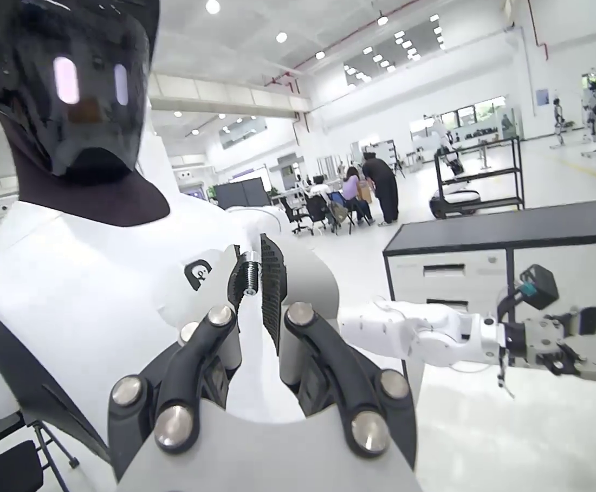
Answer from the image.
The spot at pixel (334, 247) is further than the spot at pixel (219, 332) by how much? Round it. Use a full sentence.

Relative to the camera, the spot at pixel (334, 247) is deeper than the spot at pixel (219, 332) by 4.2 m.

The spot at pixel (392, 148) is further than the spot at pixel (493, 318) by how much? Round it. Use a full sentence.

Relative to the camera, the spot at pixel (392, 148) is deeper than the spot at pixel (493, 318) by 5.5 m.

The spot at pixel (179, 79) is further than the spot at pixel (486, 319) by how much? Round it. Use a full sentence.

Relative to the camera, the spot at pixel (179, 79) is deeper than the spot at pixel (486, 319) by 4.4 m.

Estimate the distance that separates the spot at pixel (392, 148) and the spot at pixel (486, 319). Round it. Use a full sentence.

Measured point to point, the spot at pixel (392, 148) and the spot at pixel (486, 319) are 6.1 m apart.

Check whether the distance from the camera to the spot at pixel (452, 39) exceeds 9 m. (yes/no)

no

